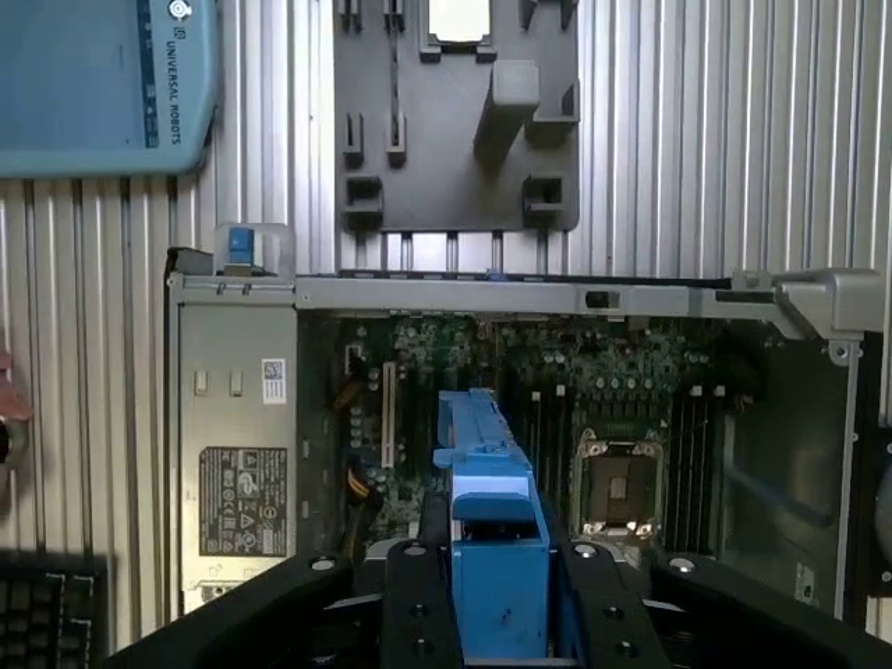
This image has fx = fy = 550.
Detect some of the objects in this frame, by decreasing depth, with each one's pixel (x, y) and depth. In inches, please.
1. dark gray plastic tray: [432, 135]; 18.3 in
2. open computer chassis: [732, 421]; 18.3 in
3. black keyboard: [52, 615]; 17.7 in

